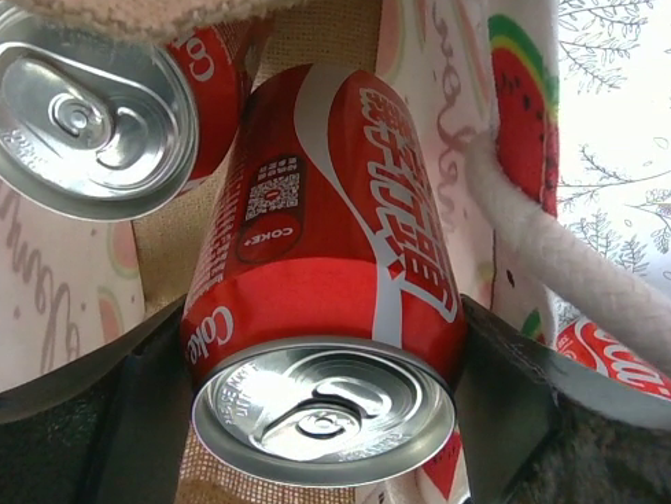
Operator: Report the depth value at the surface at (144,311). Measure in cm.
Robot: 29.2 centimeters
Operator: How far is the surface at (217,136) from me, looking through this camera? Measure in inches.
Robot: 4.8 inches
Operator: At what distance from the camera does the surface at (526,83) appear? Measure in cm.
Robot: 8.1 centimeters
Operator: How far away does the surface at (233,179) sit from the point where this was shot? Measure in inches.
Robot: 5.3 inches
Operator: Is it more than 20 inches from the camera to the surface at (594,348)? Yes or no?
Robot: no
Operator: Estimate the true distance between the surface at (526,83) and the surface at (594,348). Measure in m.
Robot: 0.243 meters
